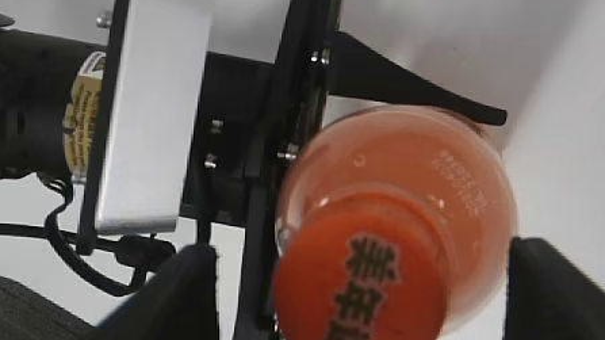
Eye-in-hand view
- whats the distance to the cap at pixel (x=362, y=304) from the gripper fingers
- Around 0.5 inches, I'd say.
